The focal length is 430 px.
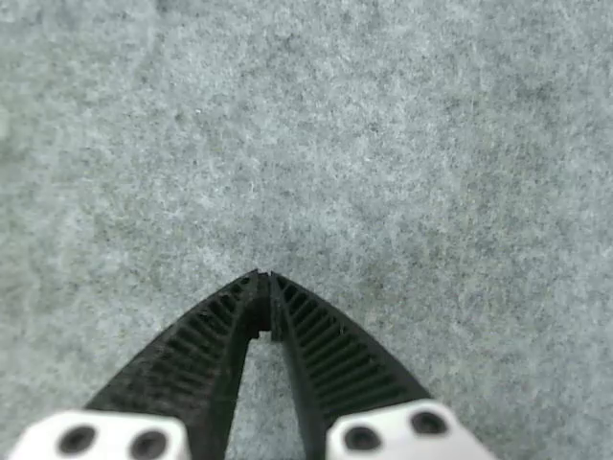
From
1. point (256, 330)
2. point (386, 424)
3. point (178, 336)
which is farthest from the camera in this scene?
point (256, 330)

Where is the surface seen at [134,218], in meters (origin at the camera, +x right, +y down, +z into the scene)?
(-0.052, -0.002, 0.137)

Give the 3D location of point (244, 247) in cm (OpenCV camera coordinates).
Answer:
(-1.8, 0.7, 13.8)

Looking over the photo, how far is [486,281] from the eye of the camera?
0.461 ft

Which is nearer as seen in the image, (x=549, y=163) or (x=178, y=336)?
(x=178, y=336)

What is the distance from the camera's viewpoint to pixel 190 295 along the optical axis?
0.447ft

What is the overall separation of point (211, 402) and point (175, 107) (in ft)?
0.31

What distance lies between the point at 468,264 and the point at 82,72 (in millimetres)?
137

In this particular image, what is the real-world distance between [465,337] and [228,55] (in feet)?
0.39

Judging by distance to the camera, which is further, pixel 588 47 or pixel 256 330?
pixel 588 47

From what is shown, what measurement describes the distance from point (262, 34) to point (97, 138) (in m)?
0.06

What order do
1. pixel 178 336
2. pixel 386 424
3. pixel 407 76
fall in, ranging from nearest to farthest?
pixel 386 424 < pixel 178 336 < pixel 407 76

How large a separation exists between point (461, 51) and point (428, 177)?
44 mm

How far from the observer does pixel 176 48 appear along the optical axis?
0.14 meters

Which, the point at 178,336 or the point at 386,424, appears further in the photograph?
the point at 178,336

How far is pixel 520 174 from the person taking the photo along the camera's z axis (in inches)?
5.63

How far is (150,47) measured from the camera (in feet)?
0.46

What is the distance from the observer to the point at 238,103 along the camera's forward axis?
0.14 meters

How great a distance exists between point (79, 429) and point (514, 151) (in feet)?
0.46

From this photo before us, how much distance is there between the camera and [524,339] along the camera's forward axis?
14.0cm

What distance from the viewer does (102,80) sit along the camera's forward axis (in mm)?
138

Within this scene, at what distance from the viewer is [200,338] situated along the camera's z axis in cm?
9.9

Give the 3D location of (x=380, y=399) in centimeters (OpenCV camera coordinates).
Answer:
(1.5, 3.4, 8.4)
